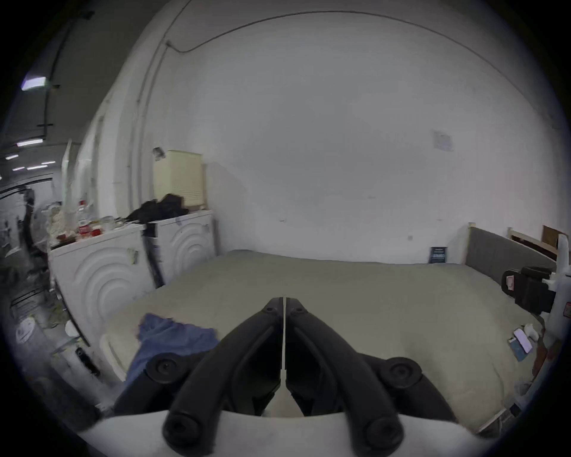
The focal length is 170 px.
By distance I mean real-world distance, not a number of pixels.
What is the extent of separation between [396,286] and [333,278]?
356 millimetres

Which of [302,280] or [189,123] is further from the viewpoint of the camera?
[189,123]

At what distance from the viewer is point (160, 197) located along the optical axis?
104.1 cm

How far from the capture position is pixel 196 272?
907 millimetres

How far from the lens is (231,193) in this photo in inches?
52.77

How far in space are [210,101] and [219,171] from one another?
75.5cm

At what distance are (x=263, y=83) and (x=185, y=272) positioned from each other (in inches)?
63.08

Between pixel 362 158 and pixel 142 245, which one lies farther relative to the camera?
pixel 362 158

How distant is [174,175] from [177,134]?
0.757 metres

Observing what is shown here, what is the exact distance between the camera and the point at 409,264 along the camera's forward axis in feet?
3.408

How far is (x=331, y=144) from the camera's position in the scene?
1065mm

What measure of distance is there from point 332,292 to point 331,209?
61.4 cm

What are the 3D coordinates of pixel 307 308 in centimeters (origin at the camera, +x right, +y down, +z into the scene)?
(8.8, 31.8, 63.2)

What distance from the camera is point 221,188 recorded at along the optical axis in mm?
1355

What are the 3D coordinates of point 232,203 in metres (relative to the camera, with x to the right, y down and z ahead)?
(-0.443, -0.216, 1.354)

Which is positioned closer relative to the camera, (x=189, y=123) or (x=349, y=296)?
(x=349, y=296)

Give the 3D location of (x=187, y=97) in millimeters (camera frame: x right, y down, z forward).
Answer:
(-1064, -1423, 1248)

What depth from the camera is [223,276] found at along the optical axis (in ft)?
2.905

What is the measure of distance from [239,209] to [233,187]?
195 mm

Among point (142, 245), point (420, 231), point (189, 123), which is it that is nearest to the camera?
point (142, 245)

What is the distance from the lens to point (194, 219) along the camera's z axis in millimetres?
1104

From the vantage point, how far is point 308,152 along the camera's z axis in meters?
1.117

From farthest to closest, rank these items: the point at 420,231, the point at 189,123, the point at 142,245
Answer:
the point at 189,123
the point at 420,231
the point at 142,245
